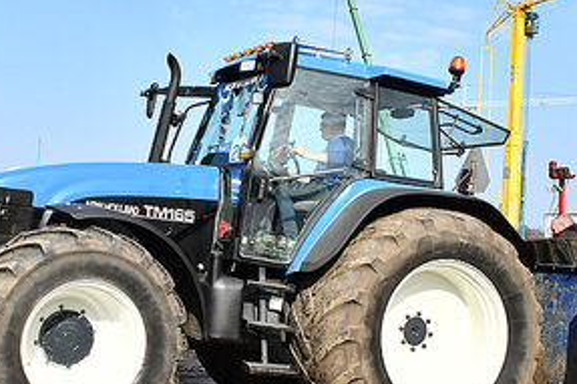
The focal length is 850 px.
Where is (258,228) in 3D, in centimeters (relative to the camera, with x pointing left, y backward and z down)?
(21, -570, 24)

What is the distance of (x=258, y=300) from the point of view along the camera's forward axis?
5653mm

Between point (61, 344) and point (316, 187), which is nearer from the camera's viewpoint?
point (61, 344)

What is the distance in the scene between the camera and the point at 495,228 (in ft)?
20.8

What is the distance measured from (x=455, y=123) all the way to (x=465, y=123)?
8 centimetres

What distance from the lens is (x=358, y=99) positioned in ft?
20.1

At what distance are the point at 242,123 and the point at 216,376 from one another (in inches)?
94.5

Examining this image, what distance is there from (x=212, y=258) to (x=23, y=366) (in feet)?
4.97

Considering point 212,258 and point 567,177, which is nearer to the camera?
point 212,258

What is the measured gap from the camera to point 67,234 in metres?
4.78

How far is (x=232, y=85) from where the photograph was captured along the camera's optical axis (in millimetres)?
6316

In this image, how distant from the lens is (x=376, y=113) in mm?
6196

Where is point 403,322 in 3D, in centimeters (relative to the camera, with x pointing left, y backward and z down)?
(-75, -586, 87)

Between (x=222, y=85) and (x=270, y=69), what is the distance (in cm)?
96

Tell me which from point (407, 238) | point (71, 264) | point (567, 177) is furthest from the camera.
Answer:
point (567, 177)

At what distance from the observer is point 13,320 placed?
448 cm

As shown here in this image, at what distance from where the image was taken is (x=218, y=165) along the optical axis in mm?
5998

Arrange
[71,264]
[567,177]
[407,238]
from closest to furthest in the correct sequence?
[71,264] < [407,238] < [567,177]

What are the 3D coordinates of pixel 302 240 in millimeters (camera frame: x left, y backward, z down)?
(-82, -5581, 310)

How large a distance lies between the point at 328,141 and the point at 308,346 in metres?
1.47

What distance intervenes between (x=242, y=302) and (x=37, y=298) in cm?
149

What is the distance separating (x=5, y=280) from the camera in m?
4.50

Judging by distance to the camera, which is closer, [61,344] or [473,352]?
[61,344]
